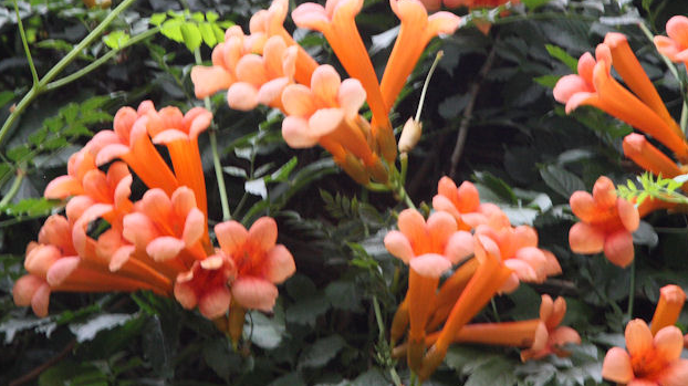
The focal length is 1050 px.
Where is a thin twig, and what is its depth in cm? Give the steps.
Location: (470, 108)
Endpoints: (450, 176), (493, 37)
Size in pixels = sqrt((493 - 450)**2 + (176 - 37)**2) = 145 px
True size ~ 8.7 cm
Depth = focal length * true size / size in pixels = 1050 * 8.7 / 145 = 63.0 cm
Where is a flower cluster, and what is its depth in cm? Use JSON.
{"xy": [655, 122], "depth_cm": 52.9}
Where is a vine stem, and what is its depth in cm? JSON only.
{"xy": [108, 18], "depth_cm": 55.4}
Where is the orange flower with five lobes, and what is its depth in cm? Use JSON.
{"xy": [649, 367], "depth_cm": 46.4}
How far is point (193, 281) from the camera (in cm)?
47.6
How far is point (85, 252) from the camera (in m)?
0.478
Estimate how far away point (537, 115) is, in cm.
61.3
